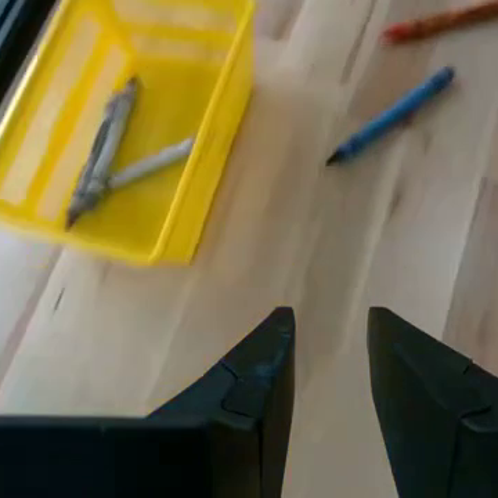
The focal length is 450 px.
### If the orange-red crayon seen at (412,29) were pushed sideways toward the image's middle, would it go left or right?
left

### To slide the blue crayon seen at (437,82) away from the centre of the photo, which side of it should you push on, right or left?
left

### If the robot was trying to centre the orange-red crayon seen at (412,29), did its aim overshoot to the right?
no

